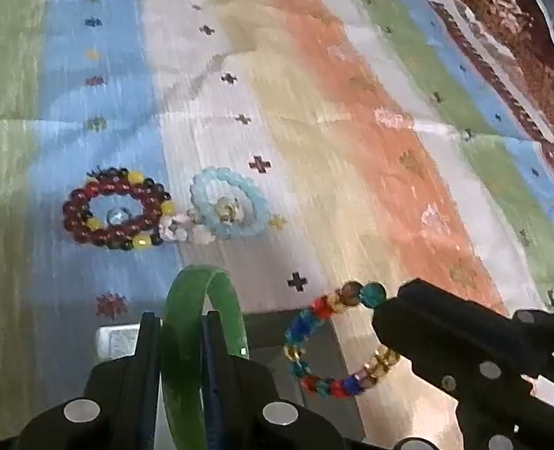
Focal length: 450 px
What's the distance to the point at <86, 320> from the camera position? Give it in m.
Along the camera's viewing axis, the point at <86, 320> is 0.273 m out.

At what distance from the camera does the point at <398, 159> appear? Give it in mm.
The depth of the point at <398, 159> is 473 mm.

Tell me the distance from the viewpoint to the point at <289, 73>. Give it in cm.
The depth of the point at <289, 73> is 49.0 cm.

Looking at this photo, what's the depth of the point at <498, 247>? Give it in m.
The camera is separated from the point at <498, 247> by 0.459 m.

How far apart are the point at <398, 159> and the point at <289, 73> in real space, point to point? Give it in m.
A string stretched from the point at <398, 159> to the point at <289, 73> would measure 0.154 m.

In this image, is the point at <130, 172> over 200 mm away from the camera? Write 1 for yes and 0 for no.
1

